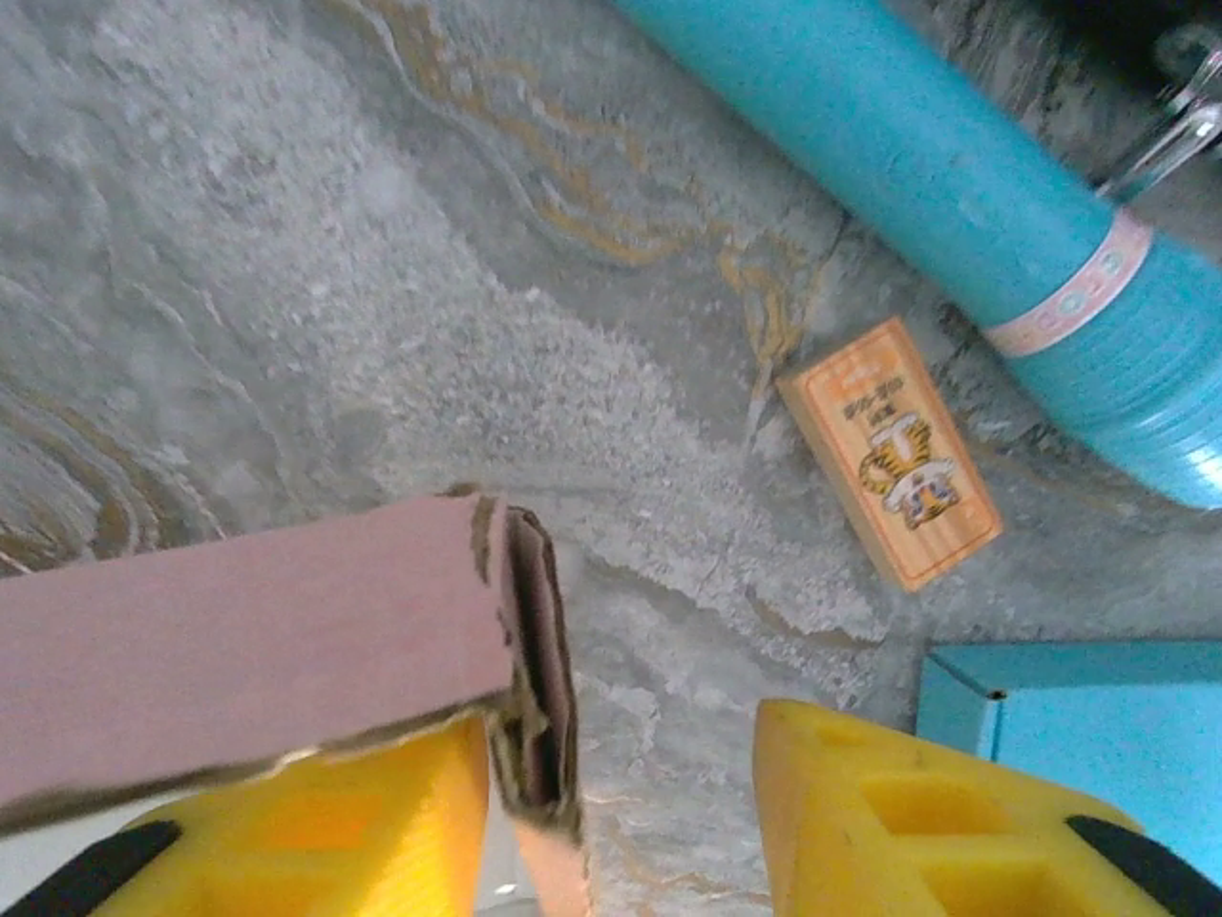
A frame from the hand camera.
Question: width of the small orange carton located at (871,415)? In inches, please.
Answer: 1.2 in

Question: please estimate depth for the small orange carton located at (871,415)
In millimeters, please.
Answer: The camera is 172 mm from the small orange carton located at (871,415).

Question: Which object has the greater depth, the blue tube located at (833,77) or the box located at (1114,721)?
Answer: The box is farther.

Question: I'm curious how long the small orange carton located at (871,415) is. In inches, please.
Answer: Roughly 2.3 in at its longest.

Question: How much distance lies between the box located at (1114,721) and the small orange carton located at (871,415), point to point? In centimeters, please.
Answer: Best guess: 9.0 cm.

